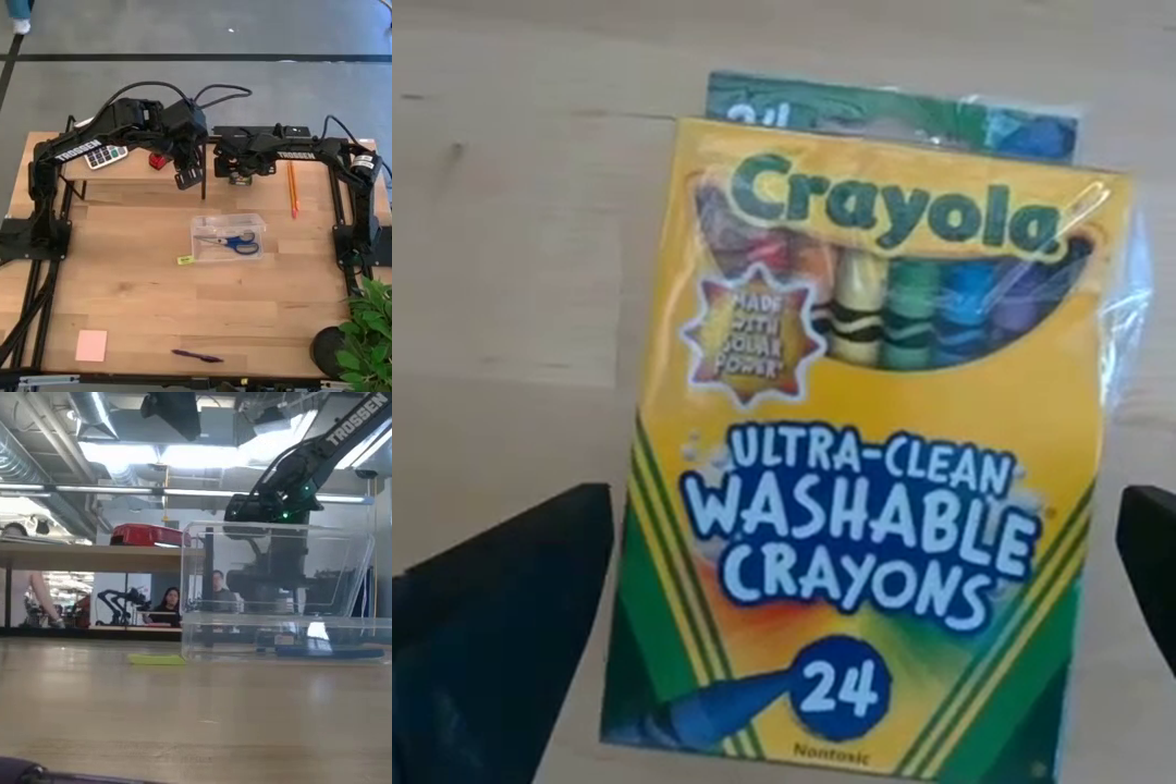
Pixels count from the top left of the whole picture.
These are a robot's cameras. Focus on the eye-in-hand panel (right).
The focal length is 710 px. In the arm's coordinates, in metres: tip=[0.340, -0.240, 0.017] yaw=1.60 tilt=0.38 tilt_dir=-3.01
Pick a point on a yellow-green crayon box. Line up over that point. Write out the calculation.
Yellow-green crayon box: pixel (870, 448)
Where the gripper would land: (871, 510)
Offset right in the image: about 0.000 m
Offset up in the image: about 0.010 m
Image right, in the arm's axes = (cos(yaw), sin(yaw)) = (cos(1.60), sin(1.60)) = (-0.029, 1.000)
Image up, in the arm's axes = (-sin(yaw), cos(yaw)) = (-1.000, -0.029)
Move = offset right * image right + offset up * image up = 0.000 * (-0.029, 1.000) + 0.010 * (-1.000, -0.029) = (-0.010, 0.000) m
Goal = tip + move = (0.340, -0.240) + (-0.010, 0.000) = (0.330, -0.240) m
Length of the move = sqrt((-0.010)^2 + 0.000^2) = 0.010 m
Lined up already (within 0.02 m)? 0.010 < 0.02, so yes
